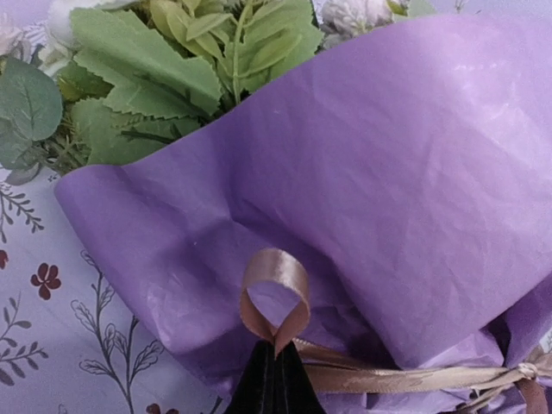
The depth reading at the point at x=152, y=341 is 10.4 centimetres.
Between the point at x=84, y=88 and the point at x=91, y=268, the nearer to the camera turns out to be the point at x=84, y=88.
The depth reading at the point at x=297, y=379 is 6.7 centimetres.
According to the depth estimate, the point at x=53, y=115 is 9.9 centimetres from the camera.
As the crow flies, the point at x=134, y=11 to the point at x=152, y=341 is 12.9 centimetres.
